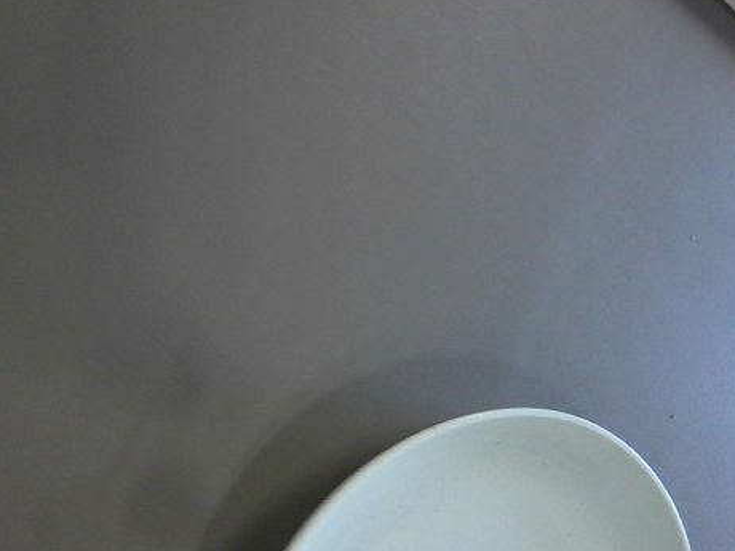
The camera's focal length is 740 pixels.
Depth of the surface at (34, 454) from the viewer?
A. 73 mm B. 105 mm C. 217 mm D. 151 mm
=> C
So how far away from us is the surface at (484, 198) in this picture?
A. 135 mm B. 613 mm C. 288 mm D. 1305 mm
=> C
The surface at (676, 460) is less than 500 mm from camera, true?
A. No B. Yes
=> B
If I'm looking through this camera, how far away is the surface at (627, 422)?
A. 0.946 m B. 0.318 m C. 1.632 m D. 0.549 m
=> B
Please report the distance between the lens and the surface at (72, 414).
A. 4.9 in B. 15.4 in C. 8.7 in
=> C
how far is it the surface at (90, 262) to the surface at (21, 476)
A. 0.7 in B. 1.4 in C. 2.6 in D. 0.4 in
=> C
